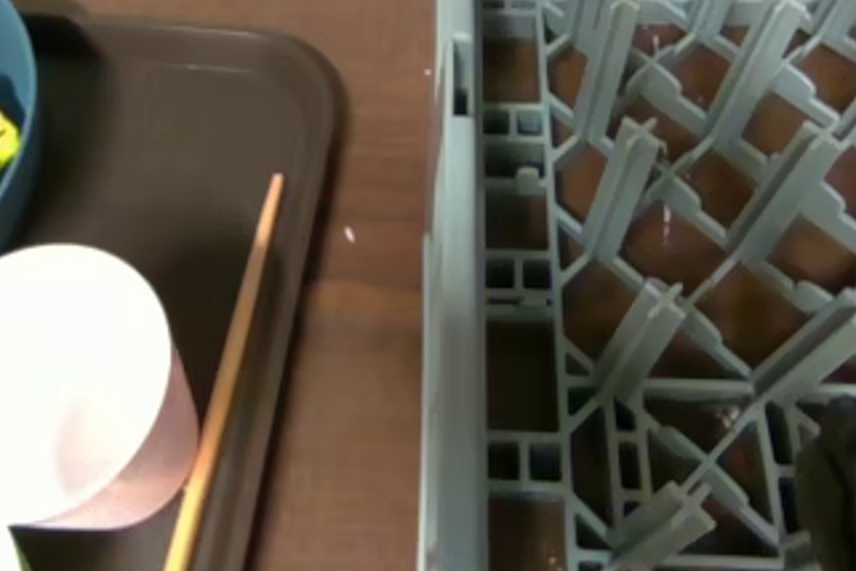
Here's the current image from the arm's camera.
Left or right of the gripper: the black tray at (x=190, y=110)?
left
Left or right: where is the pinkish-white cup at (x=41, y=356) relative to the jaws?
left
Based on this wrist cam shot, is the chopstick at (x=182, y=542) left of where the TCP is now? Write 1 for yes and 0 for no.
1
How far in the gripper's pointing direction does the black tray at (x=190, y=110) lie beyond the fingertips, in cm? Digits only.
28.5
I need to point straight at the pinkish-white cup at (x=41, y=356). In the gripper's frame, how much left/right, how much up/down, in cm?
left by 9.1, then down by 7.6
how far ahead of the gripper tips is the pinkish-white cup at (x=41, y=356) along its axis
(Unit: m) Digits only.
0.122
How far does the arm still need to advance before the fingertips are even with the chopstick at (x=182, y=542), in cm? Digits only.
13.4
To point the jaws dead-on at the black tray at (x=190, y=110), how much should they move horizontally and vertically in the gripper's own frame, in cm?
left by 8.0, then down by 6.6
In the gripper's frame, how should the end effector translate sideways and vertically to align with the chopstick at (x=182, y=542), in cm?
left by 6.2, then down by 16.0
